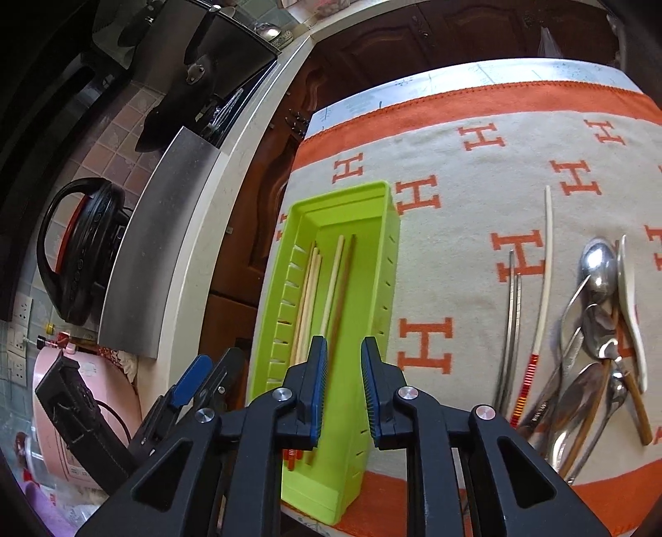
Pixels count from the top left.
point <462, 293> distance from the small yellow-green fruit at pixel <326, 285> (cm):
Not in this picture
lime-green tray in view:
1
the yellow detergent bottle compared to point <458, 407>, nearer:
No yellow detergent bottle in this image
